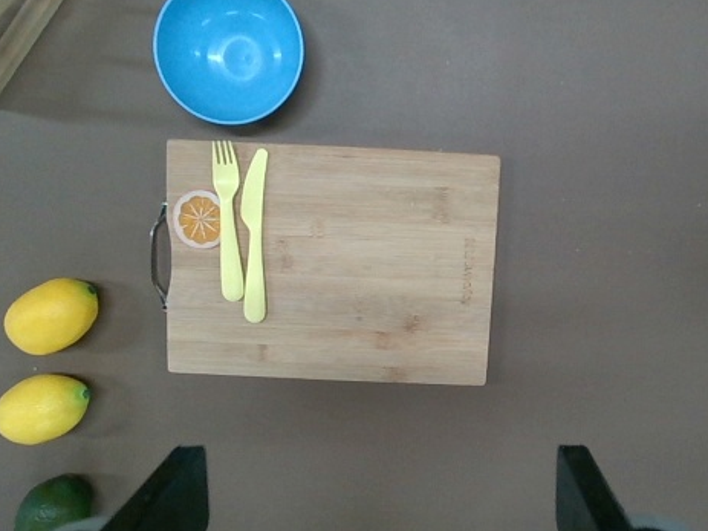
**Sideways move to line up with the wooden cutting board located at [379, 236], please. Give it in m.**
left: 0.032 m

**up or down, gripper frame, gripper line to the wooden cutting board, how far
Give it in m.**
up: 0.022 m

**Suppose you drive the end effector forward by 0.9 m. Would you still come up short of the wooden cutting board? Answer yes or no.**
no

